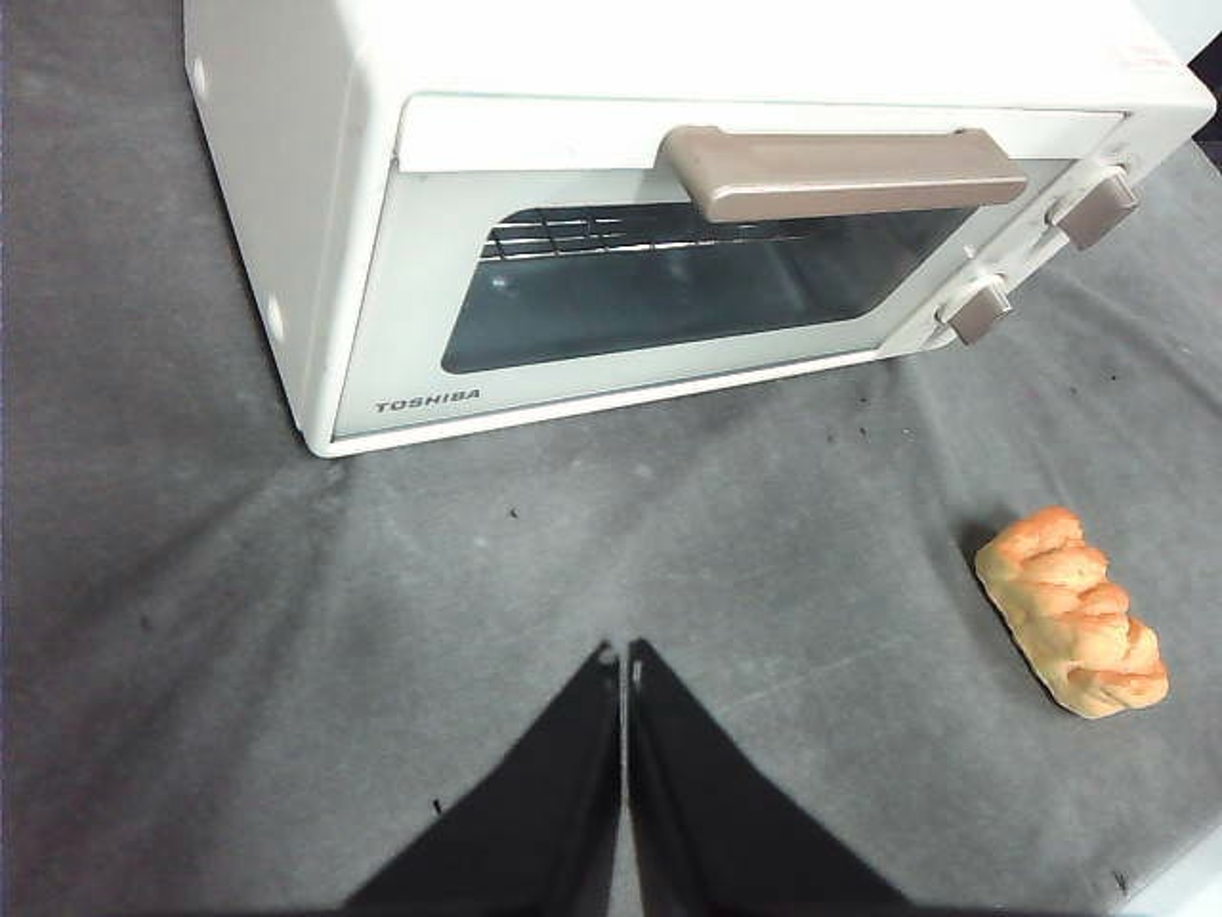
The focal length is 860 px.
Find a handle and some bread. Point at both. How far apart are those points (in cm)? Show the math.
Handle: at (739, 176), depth ≈ 23.9 cm
Bread: at (1079, 639), depth ≈ 41.2 cm
Offset in the image plane ≈ 24.5 cm
Depth offset = 41.2 − 23.9 = 17.3 cm
Total distance = √(offset in the image plane² + depth offset²) = √(24.5² + 17.3²) = 30.0 cm
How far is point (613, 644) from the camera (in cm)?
36.4
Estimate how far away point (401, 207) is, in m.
0.23
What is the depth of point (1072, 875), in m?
0.39
